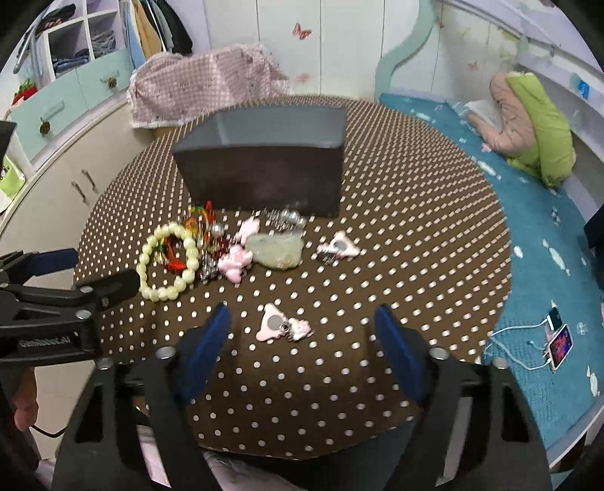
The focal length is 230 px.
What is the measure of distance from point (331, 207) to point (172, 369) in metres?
0.159

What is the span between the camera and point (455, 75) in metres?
1.024

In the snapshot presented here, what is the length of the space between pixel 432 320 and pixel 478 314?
43 mm

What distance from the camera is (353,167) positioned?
24.5 cm

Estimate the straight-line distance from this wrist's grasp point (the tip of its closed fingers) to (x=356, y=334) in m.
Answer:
0.039

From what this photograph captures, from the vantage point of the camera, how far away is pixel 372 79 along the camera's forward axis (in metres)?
1.226

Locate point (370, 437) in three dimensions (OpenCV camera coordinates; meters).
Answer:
(0.039, 0.107, 0.094)

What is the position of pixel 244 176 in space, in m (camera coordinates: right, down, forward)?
(-0.045, -0.055, 0.176)

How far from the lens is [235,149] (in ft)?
0.514

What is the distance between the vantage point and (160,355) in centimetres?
6.5

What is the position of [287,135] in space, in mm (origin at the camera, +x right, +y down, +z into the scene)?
(-11, -81, 157)

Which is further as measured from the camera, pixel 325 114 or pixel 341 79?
pixel 341 79

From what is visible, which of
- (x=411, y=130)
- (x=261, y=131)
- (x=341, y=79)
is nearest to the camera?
(x=261, y=131)

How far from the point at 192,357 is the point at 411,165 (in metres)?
0.280

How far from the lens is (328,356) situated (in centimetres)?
12.8

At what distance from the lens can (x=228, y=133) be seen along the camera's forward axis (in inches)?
6.72

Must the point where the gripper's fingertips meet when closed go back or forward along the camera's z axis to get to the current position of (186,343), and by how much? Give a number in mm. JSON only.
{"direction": "back", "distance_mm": 52}

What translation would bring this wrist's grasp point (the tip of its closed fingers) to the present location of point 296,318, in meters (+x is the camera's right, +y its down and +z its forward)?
(-0.004, 0.010, 0.016)

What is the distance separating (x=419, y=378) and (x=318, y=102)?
0.477m

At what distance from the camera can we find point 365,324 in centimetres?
13.9

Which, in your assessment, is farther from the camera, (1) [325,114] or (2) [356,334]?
(1) [325,114]

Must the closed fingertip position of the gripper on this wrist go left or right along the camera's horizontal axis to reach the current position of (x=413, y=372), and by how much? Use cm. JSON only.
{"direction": "right", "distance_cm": 3.8}

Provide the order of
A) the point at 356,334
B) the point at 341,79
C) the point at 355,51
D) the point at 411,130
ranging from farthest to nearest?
1. the point at 341,79
2. the point at 355,51
3. the point at 411,130
4. the point at 356,334

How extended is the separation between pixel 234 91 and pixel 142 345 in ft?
3.479

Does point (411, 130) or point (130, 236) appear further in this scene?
point (411, 130)

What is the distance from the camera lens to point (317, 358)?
128 mm

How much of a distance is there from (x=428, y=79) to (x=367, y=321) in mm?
1755
